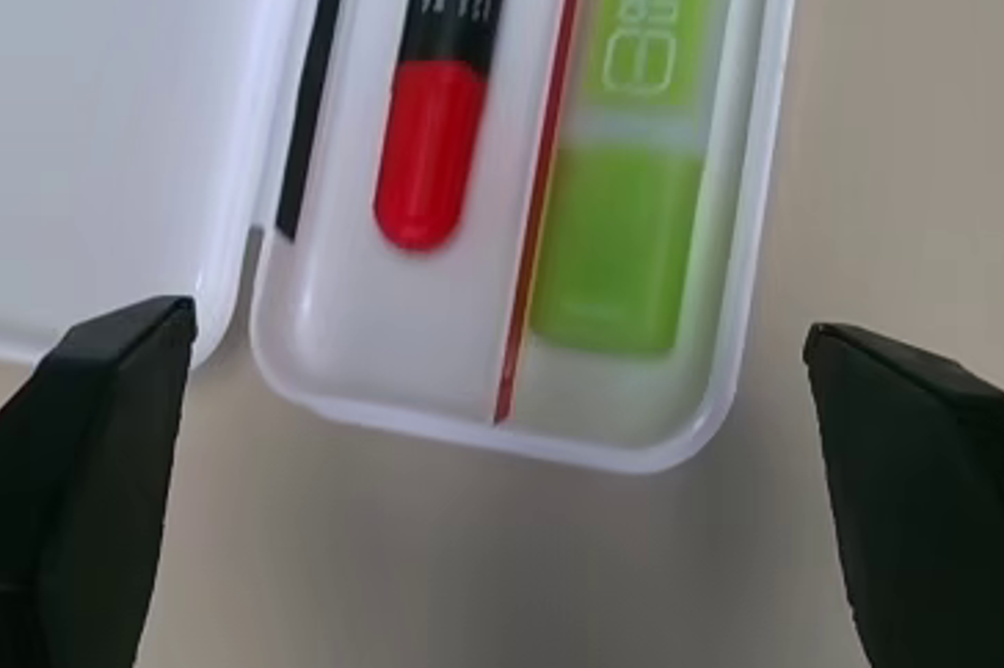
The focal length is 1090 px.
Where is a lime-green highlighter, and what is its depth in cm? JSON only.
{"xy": [621, 213], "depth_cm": 18.6}
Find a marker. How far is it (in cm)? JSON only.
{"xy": [437, 89], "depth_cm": 19.7}
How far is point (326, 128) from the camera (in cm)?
21.3
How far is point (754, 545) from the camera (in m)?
0.180
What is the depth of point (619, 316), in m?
0.184
